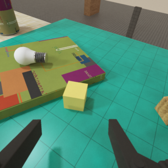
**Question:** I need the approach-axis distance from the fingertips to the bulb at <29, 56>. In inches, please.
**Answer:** 3.5 in

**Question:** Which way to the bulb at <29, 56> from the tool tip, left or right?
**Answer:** left

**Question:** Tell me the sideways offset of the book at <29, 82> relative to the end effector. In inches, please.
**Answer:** left 2.8 in

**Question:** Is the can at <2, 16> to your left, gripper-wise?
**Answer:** yes

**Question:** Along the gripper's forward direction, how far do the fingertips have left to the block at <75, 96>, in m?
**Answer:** 0.042 m

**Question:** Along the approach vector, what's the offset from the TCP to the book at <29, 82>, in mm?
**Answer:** 71 mm

